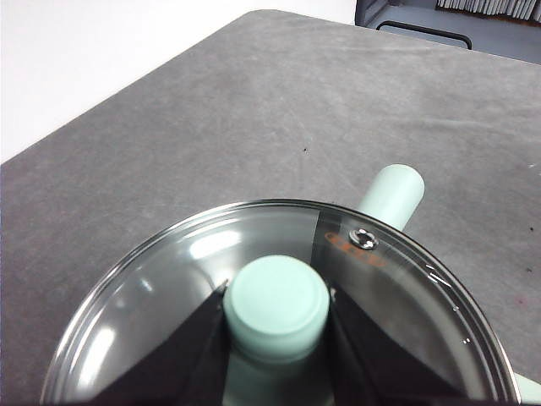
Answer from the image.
The spot at pixel (263, 244) and the spot at pixel (29, 91): which one is nearer to the camera?
The closer one is the spot at pixel (263, 244).
Determine whether the spot at pixel (471, 208) is positioned farther from the camera than the spot at pixel (172, 41).
no
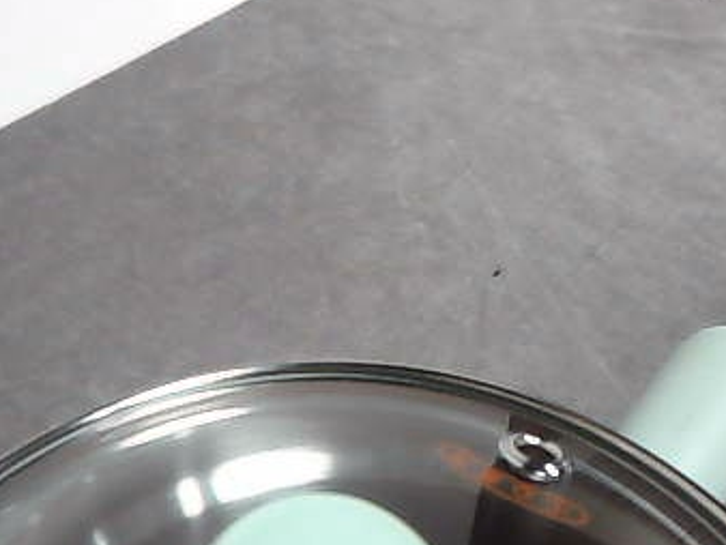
The spot at pixel (454, 18) and the spot at pixel (308, 325): which one is nearer to the camera?
The closer one is the spot at pixel (308, 325).
Determine whether the spot at pixel (593, 76) is positioned farther from the camera than the spot at pixel (265, 230).
yes
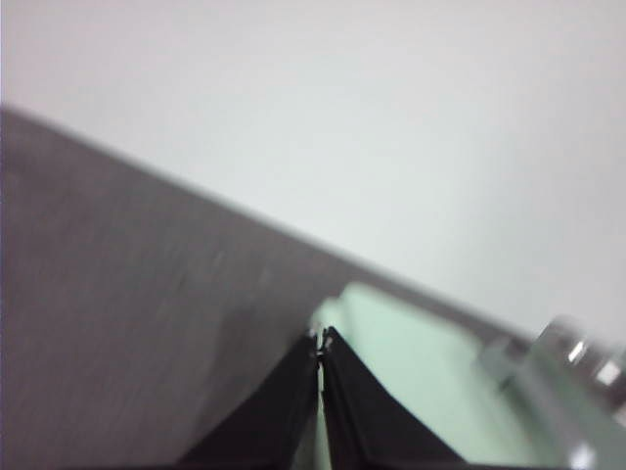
The spot at pixel (389, 121) and the spot at pixel (290, 367): which one is nearer to the camera?
The closer one is the spot at pixel (290, 367).
Determine whether the spot at pixel (372, 438) is positioned farther from the camera than the spot at pixel (162, 226).
no
